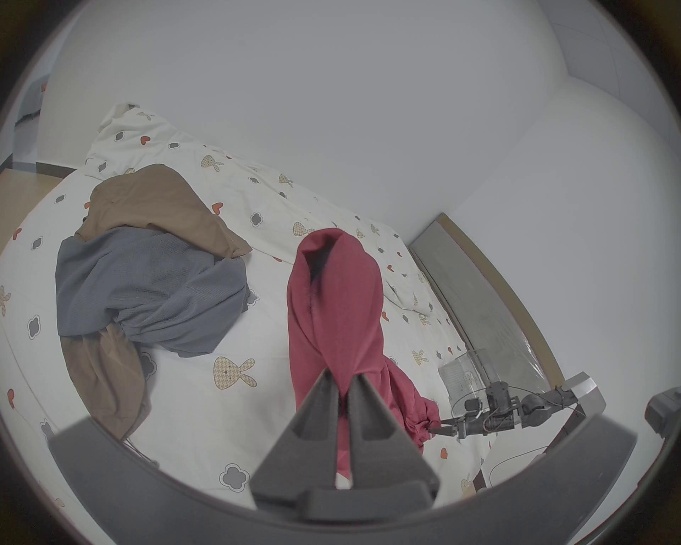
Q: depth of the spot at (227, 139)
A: 636 millimeters
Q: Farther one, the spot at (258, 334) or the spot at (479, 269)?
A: the spot at (479, 269)
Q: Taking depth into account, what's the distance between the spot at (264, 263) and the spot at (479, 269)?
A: 1235 millimeters
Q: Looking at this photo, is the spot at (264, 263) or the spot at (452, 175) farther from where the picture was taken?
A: the spot at (452, 175)
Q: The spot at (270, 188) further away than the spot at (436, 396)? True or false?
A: true
